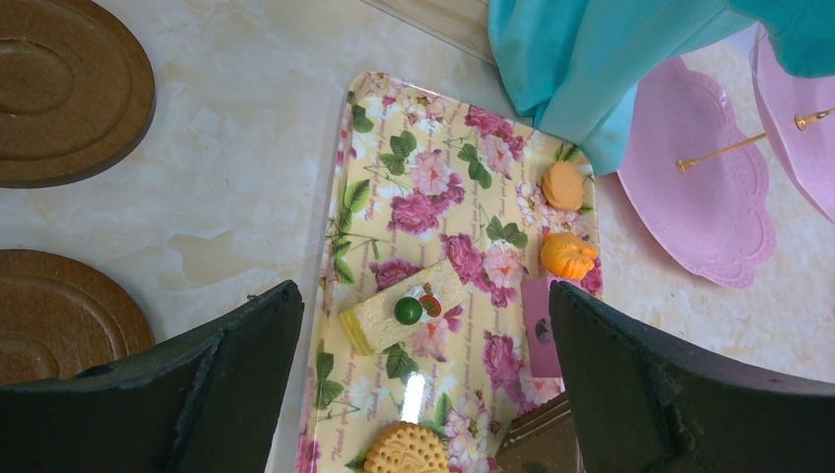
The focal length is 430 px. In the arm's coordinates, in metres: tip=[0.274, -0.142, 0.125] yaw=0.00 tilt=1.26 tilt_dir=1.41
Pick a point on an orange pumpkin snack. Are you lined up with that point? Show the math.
Orange pumpkin snack: at (567, 254)
Spot straight below the gripper: (353, 324)
Error right in the image ≈ 0.146 m
Error up in the image ≈ 0.056 m
Image right, in the arm's axes = (cos(yaw), sin(yaw)) = (cos(0.00), sin(0.00)) = (1.000, 0.000)
Image up, in the arm's axes = (-sin(yaw), cos(yaw)) = (0.000, 1.000)
Move = error right × image right + error up × image up = 0.146 × (1.000, 0.000) + 0.056 × (0.000, 1.000) = (0.146, 0.056) m
Target = tip + move = (0.274, -0.142) + (0.146, 0.056) = (0.420, -0.086) m
Distance to move = √(0.146² + 0.056²) = 0.156 m
Lined up (within 0.02 m)? 0.156 ≥ 0.02, so no
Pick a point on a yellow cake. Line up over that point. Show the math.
Yellow cake: at (399, 313)
Spot straight below the gripper: (353, 324)
Error right in the image ≈ 0.019 m
Error up in the image ≈ 0.004 m
Image right, in the arm's axes = (cos(yaw), sin(yaw)) = (cos(0.00), sin(0.00)) = (1.000, 0.000)
Image up, in the arm's axes = (-sin(yaw), cos(yaw)) = (0.000, 1.000)
Move = error right × image right + error up × image up = 0.019 × (1.000, 0.000) + 0.004 × (0.000, 1.000) = (0.019, 0.004) m
Target = tip + move = (0.274, -0.142) + (0.019, 0.004) = (0.293, -0.138) m
Distance to move = √(0.019² + 0.004²) = 0.019 m
Lined up to begin with (within 0.02 m)? 0.019 < 0.02, so yes
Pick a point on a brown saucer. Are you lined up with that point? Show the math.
Brown saucer: at (59, 94)
Spot straight below the gripper: (353, 324)
Error right in the image ≈ -0.151 m
Error up in the image ≈ 0.103 m
Image right, in the arm's axes = (cos(yaw), sin(yaw)) = (cos(0.00), sin(0.00)) = (1.000, 0.000)
Image up, in the arm's axes = (-sin(yaw), cos(yaw)) = (0.000, 1.000)
Move = error right × image right + error up × image up = -0.151 × (1.000, 0.000) + 0.103 × (0.000, 1.000) = (-0.151, 0.103) m
Target = tip + move = (0.274, -0.142) + (-0.151, 0.103) = (0.123, -0.039) m
Distance to move = √((-0.151)² + 0.103²) = 0.183 m
Lined up (within 0.02 m)? 0.183 ≥ 0.02, so no
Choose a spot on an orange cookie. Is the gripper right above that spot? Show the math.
Orange cookie: at (562, 185)
Spot straight below the gripper: (353, 324)
Error right in the image ≈ 0.163 m
Error up in the image ≈ 0.119 m
Image right, in the arm's axes = (cos(yaw), sin(yaw)) = (cos(0.00), sin(0.00)) = (1.000, 0.000)
Image up, in the arm's axes = (-sin(yaw), cos(yaw)) = (0.000, 1.000)
Move = error right × image right + error up × image up = 0.163 × (1.000, 0.000) + 0.119 × (0.000, 1.000) = (0.163, 0.119) m
Target = tip + move = (0.274, -0.142) + (0.163, 0.119) = (0.437, -0.023) m
Distance to move = √(0.163² + 0.119²) = 0.202 m
Lined up (within 0.02 m)? 0.202 ≥ 0.02, so no
